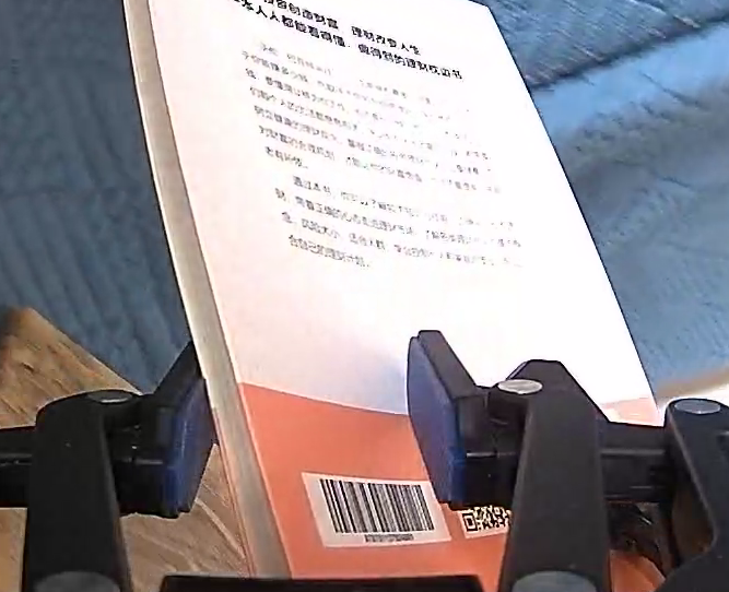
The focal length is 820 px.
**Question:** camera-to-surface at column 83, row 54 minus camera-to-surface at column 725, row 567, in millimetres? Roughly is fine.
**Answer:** 271 millimetres

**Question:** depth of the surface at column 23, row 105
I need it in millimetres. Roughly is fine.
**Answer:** 302 millimetres

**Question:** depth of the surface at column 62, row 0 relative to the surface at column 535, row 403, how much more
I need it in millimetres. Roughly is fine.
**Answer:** 223 millimetres

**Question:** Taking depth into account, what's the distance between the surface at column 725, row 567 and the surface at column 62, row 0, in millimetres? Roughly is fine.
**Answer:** 344 millimetres

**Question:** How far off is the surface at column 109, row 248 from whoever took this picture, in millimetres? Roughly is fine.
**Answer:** 338 millimetres

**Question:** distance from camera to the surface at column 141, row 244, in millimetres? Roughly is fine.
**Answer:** 356 millimetres

